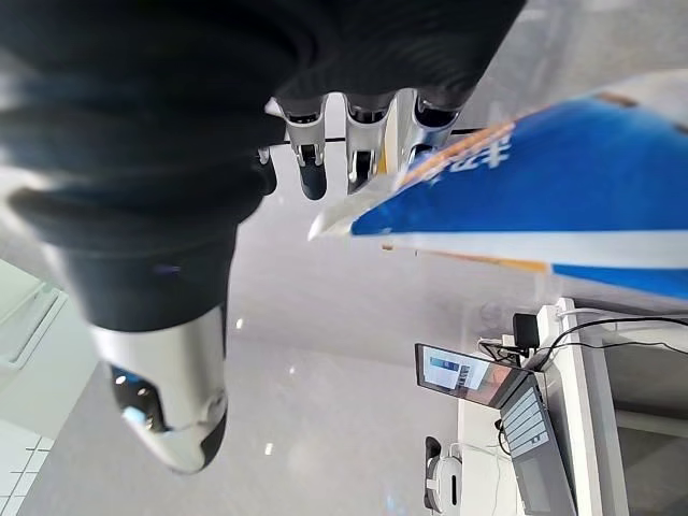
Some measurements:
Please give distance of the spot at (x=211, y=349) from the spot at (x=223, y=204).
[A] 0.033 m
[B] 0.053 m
B
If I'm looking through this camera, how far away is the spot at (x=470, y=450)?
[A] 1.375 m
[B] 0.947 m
B
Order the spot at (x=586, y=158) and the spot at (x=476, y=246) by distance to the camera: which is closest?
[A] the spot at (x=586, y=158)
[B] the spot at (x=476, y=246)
A
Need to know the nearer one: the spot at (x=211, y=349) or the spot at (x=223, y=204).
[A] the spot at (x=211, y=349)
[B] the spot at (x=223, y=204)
B
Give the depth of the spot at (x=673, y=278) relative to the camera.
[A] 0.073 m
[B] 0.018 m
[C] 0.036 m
A
